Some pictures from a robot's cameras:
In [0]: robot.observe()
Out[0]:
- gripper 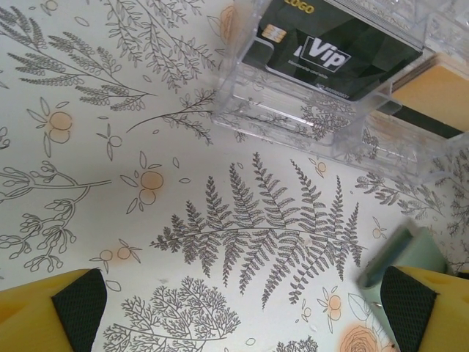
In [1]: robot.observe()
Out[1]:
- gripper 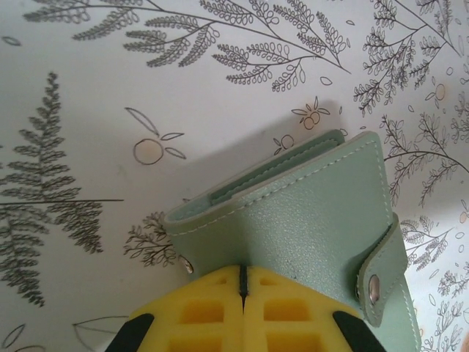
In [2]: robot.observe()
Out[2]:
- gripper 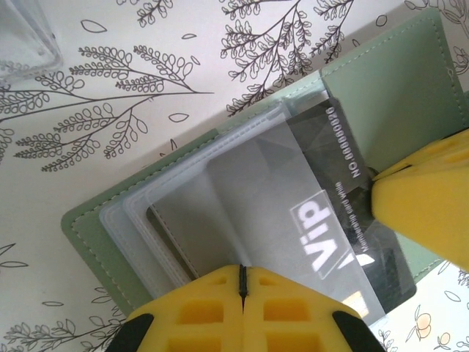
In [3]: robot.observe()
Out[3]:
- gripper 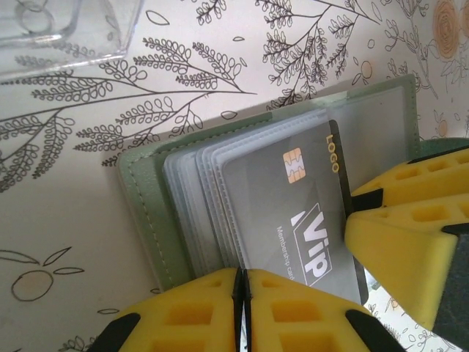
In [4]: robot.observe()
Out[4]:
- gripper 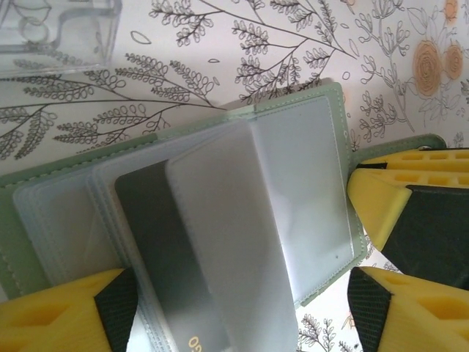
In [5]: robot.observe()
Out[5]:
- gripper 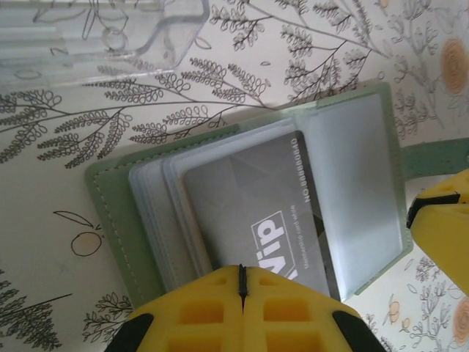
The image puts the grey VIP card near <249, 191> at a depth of four inches.
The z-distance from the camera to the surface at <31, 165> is three inches.
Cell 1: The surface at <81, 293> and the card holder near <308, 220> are three inches apart.
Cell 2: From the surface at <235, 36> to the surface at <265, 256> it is three inches.
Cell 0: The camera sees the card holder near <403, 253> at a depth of nine inches.
